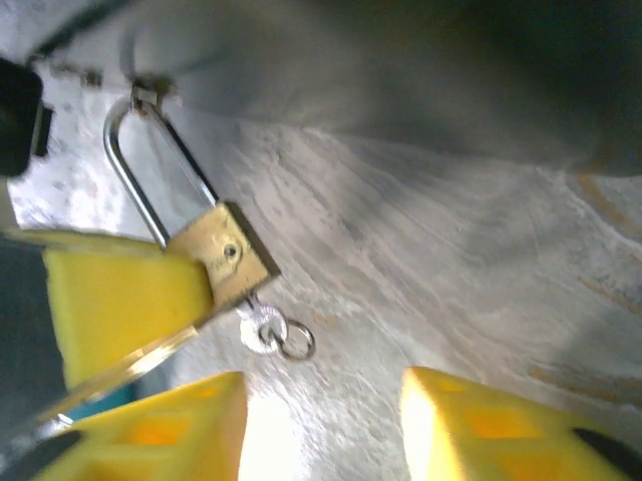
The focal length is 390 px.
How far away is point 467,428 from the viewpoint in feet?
0.22

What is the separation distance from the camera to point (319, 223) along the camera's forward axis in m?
0.14

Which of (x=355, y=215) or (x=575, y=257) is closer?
(x=575, y=257)

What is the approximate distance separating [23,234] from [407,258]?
0.372ft

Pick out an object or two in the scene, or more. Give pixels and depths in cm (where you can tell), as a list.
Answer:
- small silvery key [259, 327]
- brass padlock [229, 259]: 10.6 cm

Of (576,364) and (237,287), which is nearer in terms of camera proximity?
(576,364)

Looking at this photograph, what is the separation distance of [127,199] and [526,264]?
0.33 meters

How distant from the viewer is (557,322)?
81 millimetres

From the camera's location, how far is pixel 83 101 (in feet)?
1.76

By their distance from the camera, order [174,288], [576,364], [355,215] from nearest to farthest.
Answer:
1. [576,364]
2. [174,288]
3. [355,215]

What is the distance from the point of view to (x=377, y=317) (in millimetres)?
119

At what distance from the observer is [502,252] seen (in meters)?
0.09

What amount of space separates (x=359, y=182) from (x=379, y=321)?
0.145ft

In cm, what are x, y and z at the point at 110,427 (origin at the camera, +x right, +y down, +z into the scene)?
(-3.6, 3.2, 6.6)

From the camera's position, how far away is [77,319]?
94 mm

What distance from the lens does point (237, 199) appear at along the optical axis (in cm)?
18.9

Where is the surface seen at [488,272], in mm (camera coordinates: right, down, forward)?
(40, 7, 93)

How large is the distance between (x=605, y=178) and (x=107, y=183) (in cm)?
42.3
